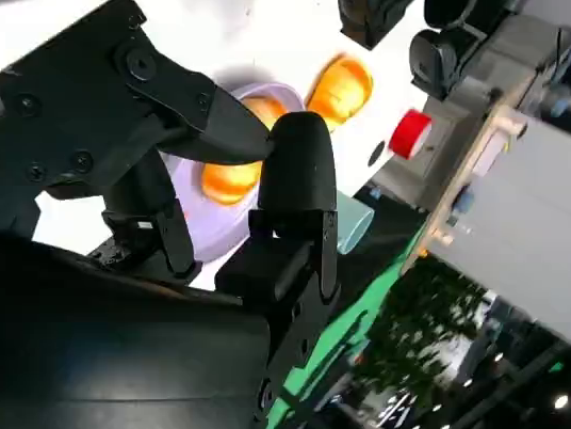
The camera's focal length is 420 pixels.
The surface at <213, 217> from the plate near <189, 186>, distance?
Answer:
Somewhere around 6.8 cm.
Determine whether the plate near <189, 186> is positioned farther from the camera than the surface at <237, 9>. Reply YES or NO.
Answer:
YES
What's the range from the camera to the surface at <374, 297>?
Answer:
Looks like 126.6 cm.
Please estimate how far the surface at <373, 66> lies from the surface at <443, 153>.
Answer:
Around 207.3 cm.
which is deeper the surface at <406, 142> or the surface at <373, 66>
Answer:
The surface at <406, 142> is farther.
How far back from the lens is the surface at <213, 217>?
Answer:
Somewhere near 42.5 cm.
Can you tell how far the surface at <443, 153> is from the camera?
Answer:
Depth: 247.5 cm.
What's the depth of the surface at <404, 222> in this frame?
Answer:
Maybe 122.0 cm.
